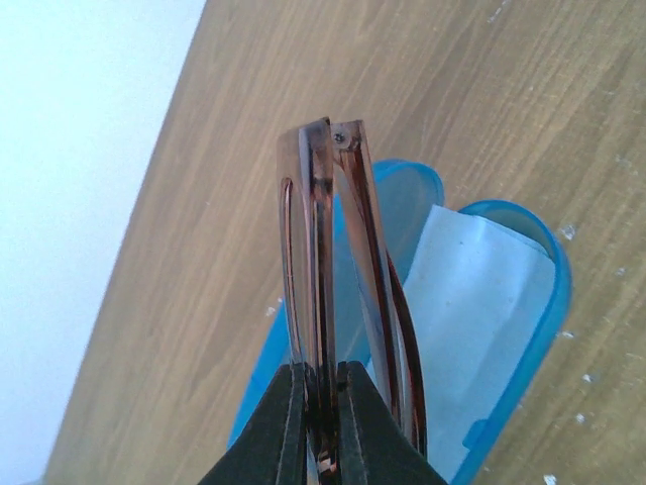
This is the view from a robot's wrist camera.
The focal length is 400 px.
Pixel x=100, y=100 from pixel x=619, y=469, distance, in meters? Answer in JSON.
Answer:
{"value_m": 0.449}
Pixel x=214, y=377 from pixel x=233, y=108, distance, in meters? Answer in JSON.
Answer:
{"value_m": 0.217}
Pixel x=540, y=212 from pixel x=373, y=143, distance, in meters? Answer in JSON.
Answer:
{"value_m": 0.098}
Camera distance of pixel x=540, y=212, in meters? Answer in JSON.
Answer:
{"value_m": 0.163}
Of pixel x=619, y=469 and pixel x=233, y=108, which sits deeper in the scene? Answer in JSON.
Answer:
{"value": "pixel x=233, y=108"}
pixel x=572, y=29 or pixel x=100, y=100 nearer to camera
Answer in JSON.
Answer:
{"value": "pixel x=572, y=29"}
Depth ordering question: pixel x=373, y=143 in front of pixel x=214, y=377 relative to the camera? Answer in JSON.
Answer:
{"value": true}
